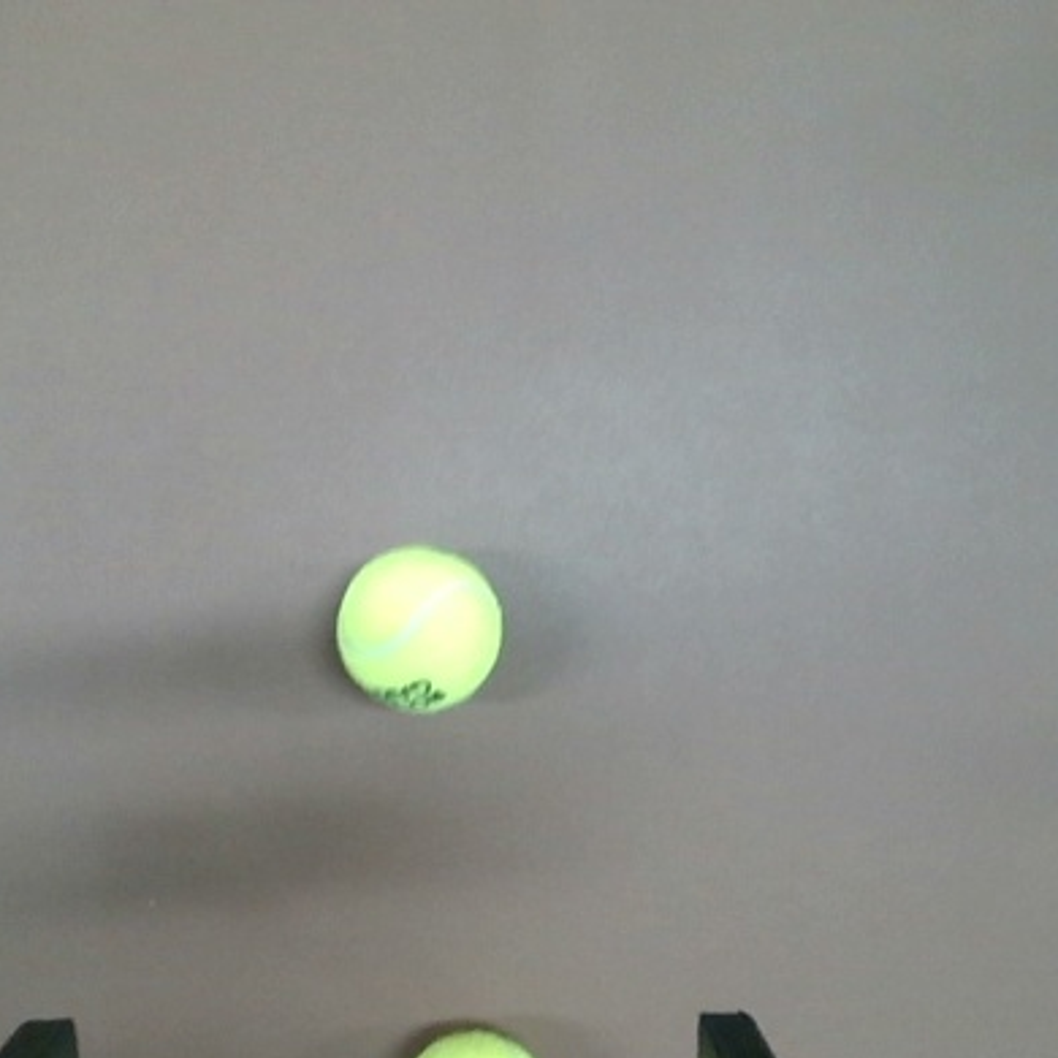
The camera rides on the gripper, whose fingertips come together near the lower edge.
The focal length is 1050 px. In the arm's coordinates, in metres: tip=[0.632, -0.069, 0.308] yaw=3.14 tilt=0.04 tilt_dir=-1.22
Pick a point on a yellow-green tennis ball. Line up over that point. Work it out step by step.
Yellow-green tennis ball: at (419, 611)
Going straight down, the gripper lands at: (439, 734)
Offset right in the image ≈ -0.006 m
Offset up in the image ≈ 0.058 m
Image right, in the arm's axes = (cos(yaw), sin(yaw)) = (cos(3.14), sin(3.14)) = (-1.000, 0.002)
Image up, in the arm's axes = (-sin(yaw), cos(yaw)) = (-0.002, -1.000)
Move = offset right × image right + offset up × image up = -0.006 × (-1.000, 0.002) + 0.058 × (-0.002, -1.000) = (0.006, -0.058) m
Target = tip + move = (0.632, -0.069) + (0.006, -0.058) = (0.638, -0.127) m
Length of the move = √(0.006² + (-0.058)²) = 0.058 m
Lined up already (within 0.02 m)? 0.058 ≥ 0.02, so no
